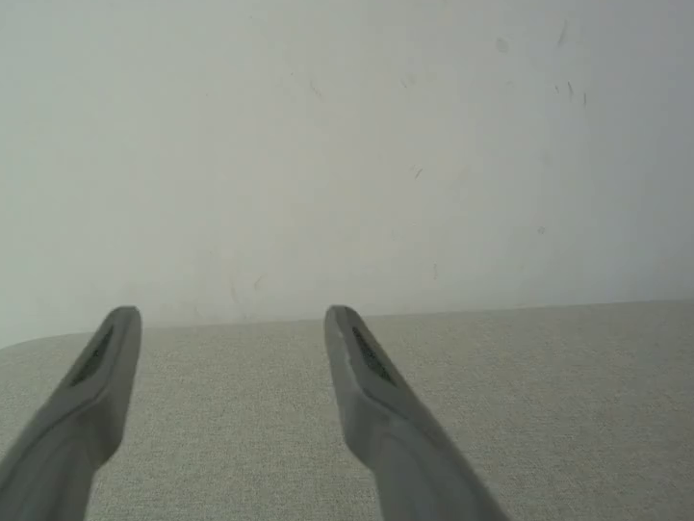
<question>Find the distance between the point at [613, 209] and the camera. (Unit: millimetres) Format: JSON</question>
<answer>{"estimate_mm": 645}</answer>
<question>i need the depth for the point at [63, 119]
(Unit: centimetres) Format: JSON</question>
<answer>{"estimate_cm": 52.3}</answer>
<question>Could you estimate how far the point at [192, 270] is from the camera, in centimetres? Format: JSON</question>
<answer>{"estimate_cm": 61.3}</answer>
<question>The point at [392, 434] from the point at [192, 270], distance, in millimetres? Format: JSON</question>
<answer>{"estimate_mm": 581}</answer>
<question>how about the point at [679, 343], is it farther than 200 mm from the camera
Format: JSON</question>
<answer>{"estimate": true}</answer>
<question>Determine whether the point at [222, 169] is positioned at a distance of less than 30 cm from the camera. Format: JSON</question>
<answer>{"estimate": false}</answer>
